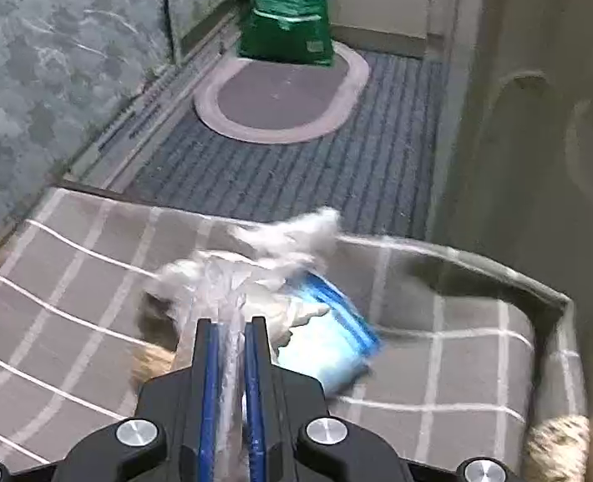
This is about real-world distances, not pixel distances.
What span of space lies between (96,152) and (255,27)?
0.650 meters

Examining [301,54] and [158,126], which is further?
[301,54]

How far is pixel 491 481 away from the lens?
0.069 metres

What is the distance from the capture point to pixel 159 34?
1.004m

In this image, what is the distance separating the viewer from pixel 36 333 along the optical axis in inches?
9.25

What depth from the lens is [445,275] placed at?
0.794 feet

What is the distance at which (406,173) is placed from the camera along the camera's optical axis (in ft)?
3.380

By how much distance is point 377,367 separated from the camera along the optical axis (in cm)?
23.1

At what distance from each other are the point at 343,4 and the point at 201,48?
1.435 ft

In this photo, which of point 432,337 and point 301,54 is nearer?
point 432,337

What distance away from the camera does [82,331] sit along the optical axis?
24.0 centimetres

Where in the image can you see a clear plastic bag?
[224,296]

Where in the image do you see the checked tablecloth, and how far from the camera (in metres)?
[65, 304], 0.249 metres

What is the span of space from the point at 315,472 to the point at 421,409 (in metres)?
0.149

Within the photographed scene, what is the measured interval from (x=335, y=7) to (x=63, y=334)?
133.9 centimetres

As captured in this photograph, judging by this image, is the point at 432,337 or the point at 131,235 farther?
the point at 131,235

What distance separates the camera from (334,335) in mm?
219

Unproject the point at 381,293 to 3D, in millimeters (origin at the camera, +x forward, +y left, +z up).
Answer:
(242, -41, -25)

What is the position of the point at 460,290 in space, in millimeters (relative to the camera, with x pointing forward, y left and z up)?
(243, -81, -25)
